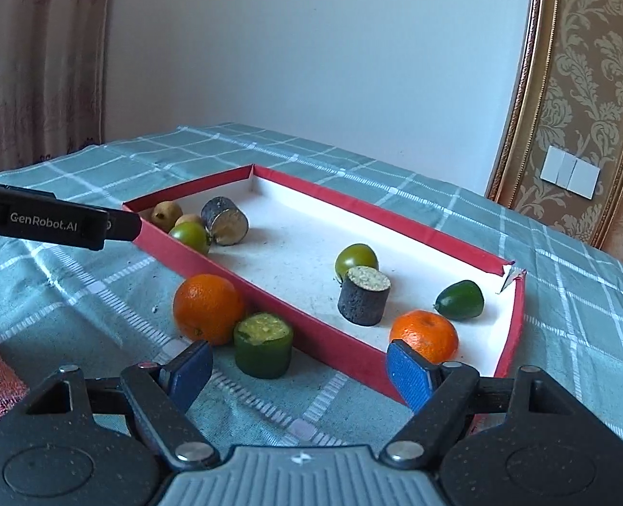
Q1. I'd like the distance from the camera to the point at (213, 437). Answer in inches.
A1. The depth is 6.1 in.

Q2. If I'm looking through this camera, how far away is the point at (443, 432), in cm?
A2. I'd estimate 6.1 cm.

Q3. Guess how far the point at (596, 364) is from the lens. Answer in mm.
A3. Somewhere near 242 mm.

